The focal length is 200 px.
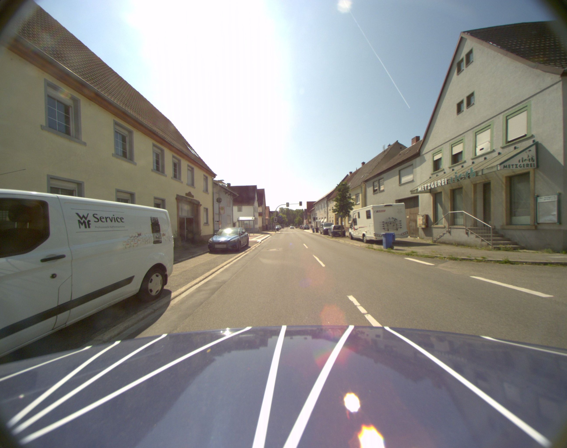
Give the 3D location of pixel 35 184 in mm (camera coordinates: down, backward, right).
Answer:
(-1240, -5954, -7437)

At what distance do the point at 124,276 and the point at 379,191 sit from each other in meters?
24.5

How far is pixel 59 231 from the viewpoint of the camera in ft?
8.16

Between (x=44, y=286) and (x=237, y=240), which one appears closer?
(x=44, y=286)

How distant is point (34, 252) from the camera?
7.23 feet

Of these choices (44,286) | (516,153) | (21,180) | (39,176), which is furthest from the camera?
(516,153)

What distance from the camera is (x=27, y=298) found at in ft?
6.85

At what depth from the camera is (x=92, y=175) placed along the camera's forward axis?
7.66 metres

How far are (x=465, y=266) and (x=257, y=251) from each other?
1034cm

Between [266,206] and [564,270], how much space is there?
5960 cm

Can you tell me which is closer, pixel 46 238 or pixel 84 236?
pixel 46 238

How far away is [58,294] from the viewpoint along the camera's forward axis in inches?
93.6

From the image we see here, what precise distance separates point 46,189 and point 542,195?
716 inches

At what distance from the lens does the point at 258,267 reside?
8.09 meters

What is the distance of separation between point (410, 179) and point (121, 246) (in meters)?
20.5

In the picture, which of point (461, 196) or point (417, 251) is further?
point (461, 196)

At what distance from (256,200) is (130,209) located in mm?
35979

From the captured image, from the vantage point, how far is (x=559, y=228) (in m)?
7.73

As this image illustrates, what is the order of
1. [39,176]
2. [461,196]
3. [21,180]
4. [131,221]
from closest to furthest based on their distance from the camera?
[131,221] < [21,180] < [39,176] < [461,196]

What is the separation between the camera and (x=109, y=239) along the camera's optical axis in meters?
3.12

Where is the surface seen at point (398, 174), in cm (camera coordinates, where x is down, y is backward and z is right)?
(-505, -1930, 1105)

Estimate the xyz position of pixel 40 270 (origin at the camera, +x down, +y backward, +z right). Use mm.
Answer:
(491, -2222, -2721)

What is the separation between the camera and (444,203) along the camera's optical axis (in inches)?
539
